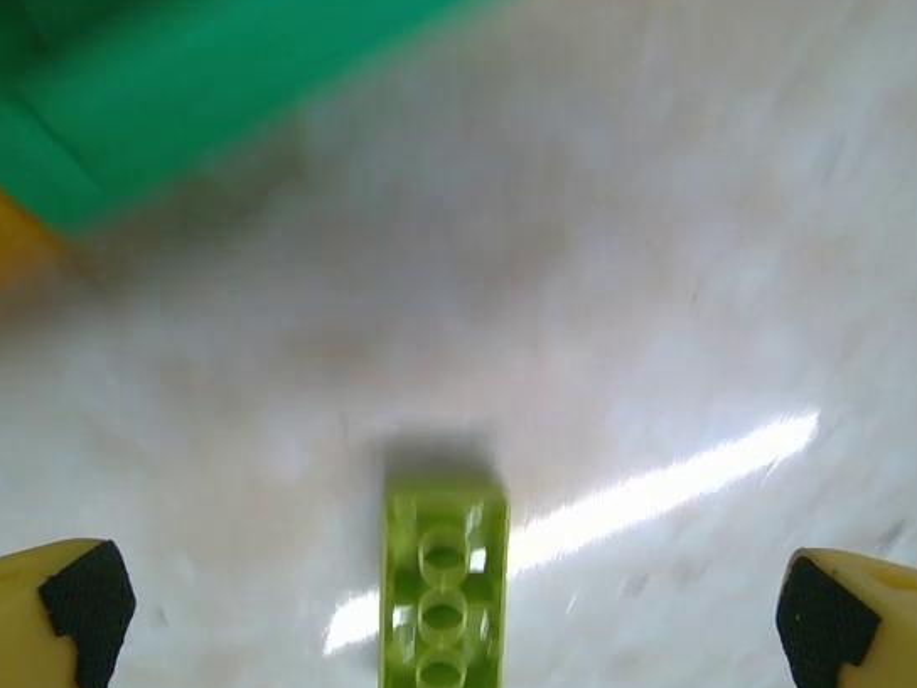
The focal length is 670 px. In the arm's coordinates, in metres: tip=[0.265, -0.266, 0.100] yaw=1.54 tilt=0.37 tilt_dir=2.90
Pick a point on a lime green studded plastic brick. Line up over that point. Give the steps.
Lime green studded plastic brick: at (447, 523)
Spot straight below the gripper: (424, 431)
Offset right in the picture: about 0.005 m
Offset up in the picture: about -0.020 m
Picture right, in the arm's axes = (cos(yaw), sin(yaw)) = (cos(1.54), sin(1.54)) = (0.031, 1.000)
Picture up, in the arm's axes = (-sin(yaw), cos(yaw)) = (-1.000, 0.031)
Move = offset right * picture right + offset up * picture up = 0.005 * (0.031, 1.000) + (-0.020) * (-1.000, 0.031) = (0.020, 0.004) m
Target = tip + move = (0.265, -0.266) + (0.020, 0.004) = (0.285, -0.262) m
Length of the move = sqrt(0.020^2 + 0.004^2) = 0.02040 m
Lined up before moving (within 0.02 m)? 0.02040 >= 0.02, so no
